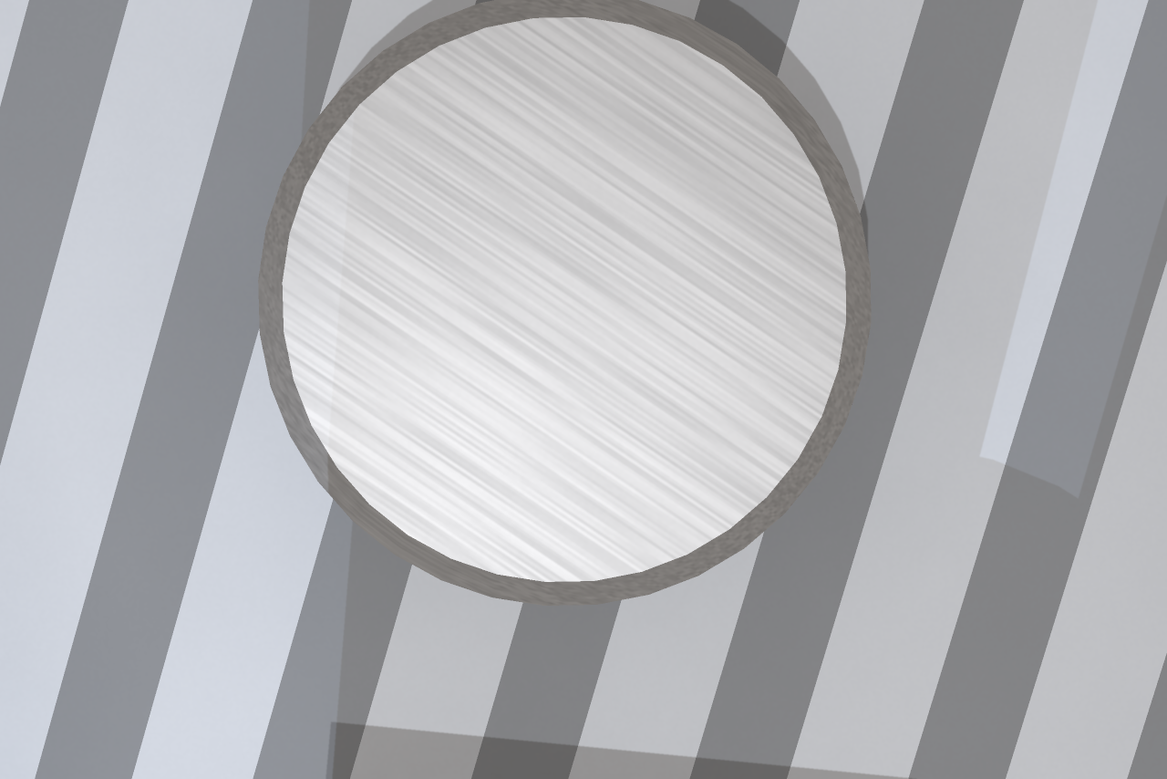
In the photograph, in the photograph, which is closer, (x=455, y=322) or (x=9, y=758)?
(x=455, y=322)

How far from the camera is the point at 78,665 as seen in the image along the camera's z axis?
29.0 centimetres

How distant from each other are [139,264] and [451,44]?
6.9cm

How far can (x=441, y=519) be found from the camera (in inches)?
9.97

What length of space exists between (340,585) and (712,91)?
0.098 meters

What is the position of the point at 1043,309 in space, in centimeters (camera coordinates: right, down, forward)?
(7.1, -1.2, 28.6)

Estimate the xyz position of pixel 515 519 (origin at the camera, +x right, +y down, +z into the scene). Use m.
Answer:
(-0.009, 0.018, 0.253)

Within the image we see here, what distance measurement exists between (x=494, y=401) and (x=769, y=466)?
0.039 metres

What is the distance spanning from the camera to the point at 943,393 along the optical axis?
0.287 meters

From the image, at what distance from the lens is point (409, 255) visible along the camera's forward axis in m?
0.251

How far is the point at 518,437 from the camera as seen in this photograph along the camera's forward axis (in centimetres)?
25.3

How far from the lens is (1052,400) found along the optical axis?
0.942 feet

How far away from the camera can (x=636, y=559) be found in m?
0.254

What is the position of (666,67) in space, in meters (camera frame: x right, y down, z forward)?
(0.011, -0.043, 0.250)

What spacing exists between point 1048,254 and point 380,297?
10.6cm

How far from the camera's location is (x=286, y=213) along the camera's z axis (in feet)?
0.828

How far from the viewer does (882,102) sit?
0.933 ft

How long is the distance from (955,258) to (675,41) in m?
0.064

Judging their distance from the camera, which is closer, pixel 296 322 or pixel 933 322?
pixel 296 322

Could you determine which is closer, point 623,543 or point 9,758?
point 623,543

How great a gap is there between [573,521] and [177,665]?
0.077 metres
